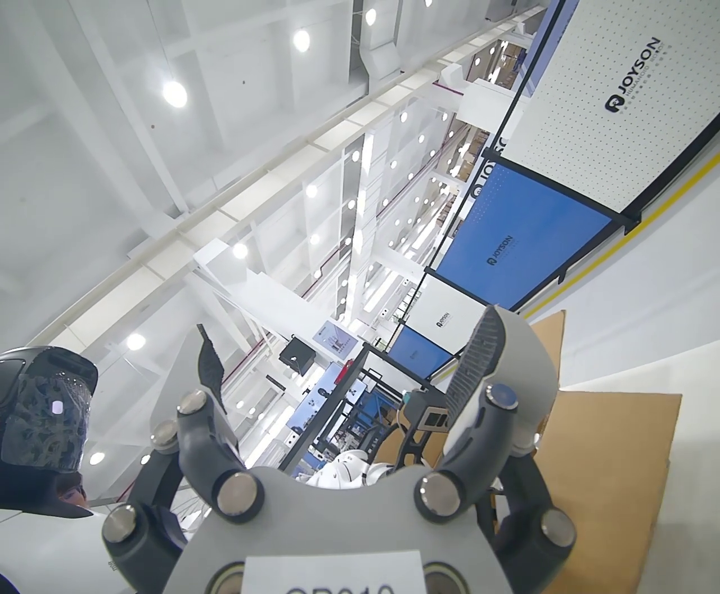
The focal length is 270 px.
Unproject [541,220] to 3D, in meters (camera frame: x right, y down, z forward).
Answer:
(1.686, -0.659, 2.277)

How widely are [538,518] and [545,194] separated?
107.35 inches

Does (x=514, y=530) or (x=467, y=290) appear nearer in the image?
(x=514, y=530)

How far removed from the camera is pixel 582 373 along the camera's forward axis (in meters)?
1.54

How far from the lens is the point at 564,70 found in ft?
5.06

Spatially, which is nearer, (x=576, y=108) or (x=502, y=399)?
(x=502, y=399)

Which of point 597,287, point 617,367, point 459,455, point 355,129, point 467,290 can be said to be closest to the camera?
point 459,455

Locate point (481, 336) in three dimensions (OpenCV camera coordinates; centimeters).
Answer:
(4.7, 1.4, 9.4)

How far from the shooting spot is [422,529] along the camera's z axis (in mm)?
53

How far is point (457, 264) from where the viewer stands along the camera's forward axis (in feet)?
10.20

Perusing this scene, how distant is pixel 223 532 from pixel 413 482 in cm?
4.1

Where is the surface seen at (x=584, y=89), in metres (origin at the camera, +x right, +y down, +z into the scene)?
(1.514, -1.327, 1.545)

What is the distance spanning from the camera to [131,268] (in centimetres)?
375.5

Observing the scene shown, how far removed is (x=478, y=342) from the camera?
0.09 m

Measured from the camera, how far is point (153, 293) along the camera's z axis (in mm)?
3662

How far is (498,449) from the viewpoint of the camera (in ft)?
0.21

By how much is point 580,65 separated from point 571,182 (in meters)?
0.79

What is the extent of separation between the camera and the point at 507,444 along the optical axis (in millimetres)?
66

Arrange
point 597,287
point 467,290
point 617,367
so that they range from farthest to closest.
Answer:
point 467,290
point 597,287
point 617,367

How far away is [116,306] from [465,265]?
4.47 m

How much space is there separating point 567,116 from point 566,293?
4.714 ft

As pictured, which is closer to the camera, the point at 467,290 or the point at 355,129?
the point at 467,290

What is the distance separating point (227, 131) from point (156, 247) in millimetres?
2059
